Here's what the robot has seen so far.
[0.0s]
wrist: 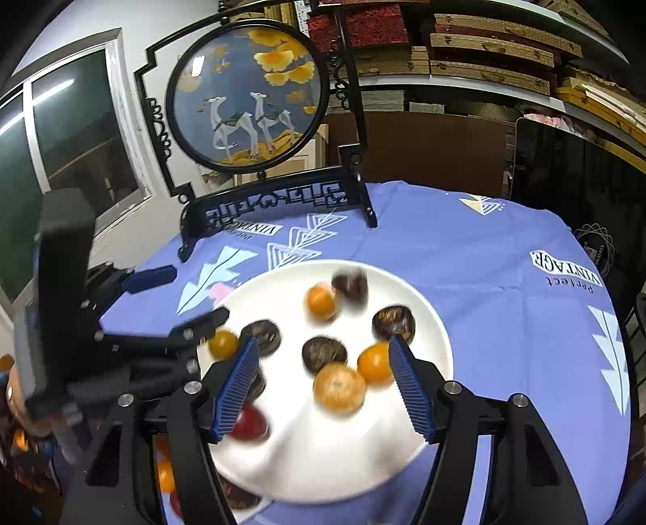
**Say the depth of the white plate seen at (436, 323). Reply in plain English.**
It's 21.1 cm away.

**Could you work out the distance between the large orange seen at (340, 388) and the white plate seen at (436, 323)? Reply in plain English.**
roughly 10.6 cm

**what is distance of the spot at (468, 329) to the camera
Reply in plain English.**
The spot at (468, 329) sits about 23.0 cm away.

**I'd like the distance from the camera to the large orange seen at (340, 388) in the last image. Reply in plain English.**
17.5 cm.

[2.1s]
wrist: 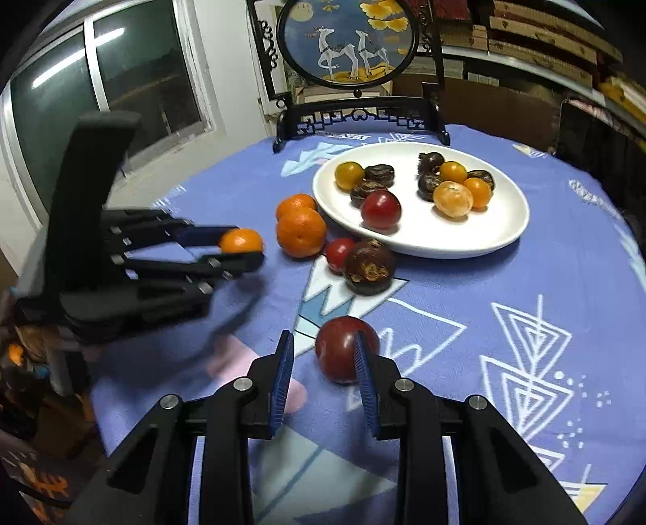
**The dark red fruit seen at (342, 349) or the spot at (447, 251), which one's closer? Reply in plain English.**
Pretty sure it's the dark red fruit seen at (342, 349).

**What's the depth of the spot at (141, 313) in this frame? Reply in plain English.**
8.9 cm or so.

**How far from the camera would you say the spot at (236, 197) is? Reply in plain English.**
Depth: 35.9 cm.

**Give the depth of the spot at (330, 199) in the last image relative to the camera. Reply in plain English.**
Roughly 27.1 cm.

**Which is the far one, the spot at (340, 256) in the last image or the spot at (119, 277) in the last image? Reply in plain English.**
The spot at (340, 256) in the last image is further away.

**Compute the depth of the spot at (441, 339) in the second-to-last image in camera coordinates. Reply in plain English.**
It's roughly 19.8 cm from the lens.

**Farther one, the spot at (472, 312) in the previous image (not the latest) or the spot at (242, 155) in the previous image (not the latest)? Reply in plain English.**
The spot at (242, 155) in the previous image (not the latest) is farther.

